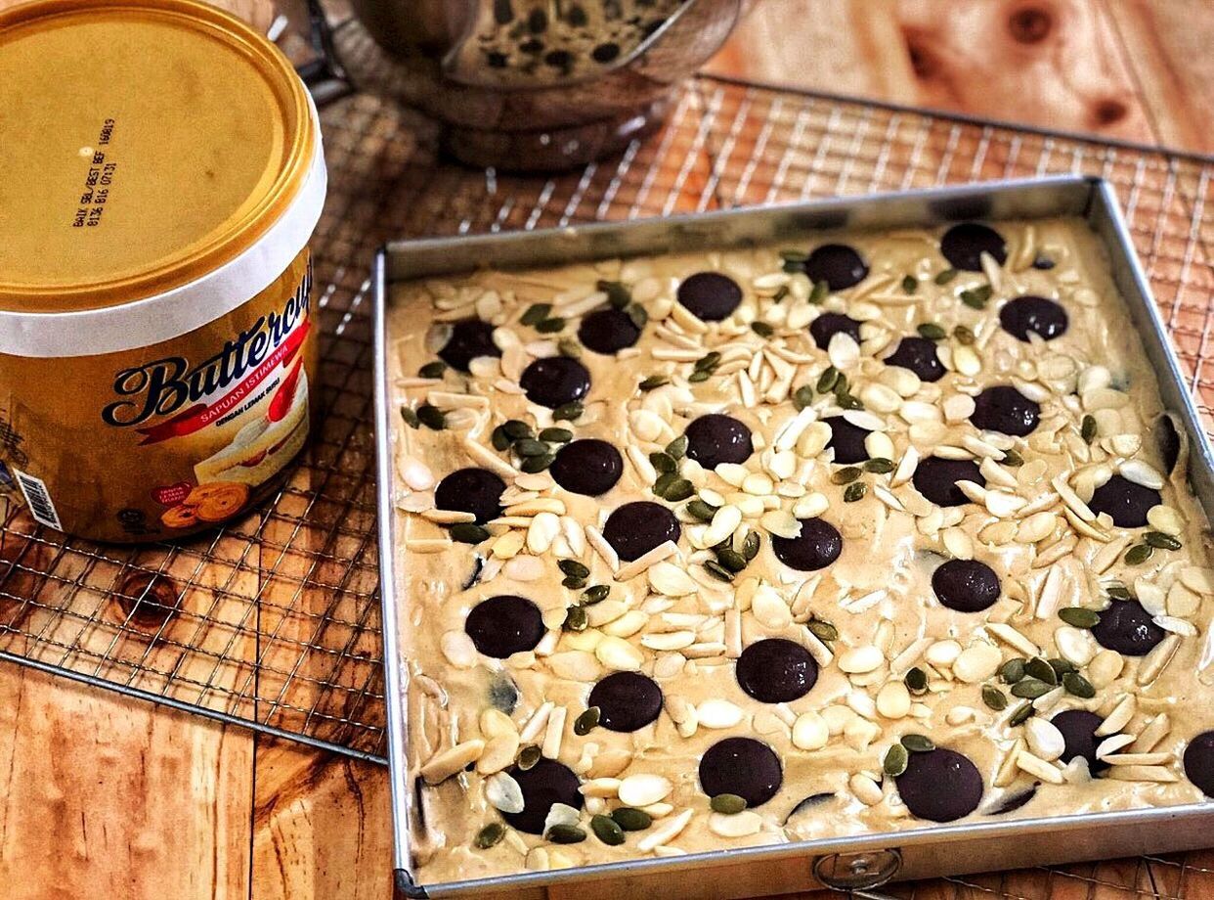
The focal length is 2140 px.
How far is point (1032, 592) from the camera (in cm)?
64.2
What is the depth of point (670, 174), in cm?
80.6
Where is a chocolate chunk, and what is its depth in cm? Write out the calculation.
Location: (776, 670)
Edge pixels: (735, 668), (817, 673)
Apparent size = √((817 - 735)² + (673 - 668)²) = 82 px
True size ≈ 2.4 cm
Depth = focal length · true size / apparent size = 2140 · 2.4 / 82 = 62.6 cm
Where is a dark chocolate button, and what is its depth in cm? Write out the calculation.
Location: (939, 785)
Edge pixels: (897, 781), (981, 789)
Apparent size = √((981 - 897)² + (789 - 781)²) = 84 px
True size ≈ 2.4 cm
Depth = focal length · true size / apparent size = 2140 · 2.4 / 84 = 61.1 cm
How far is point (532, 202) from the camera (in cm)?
79.6
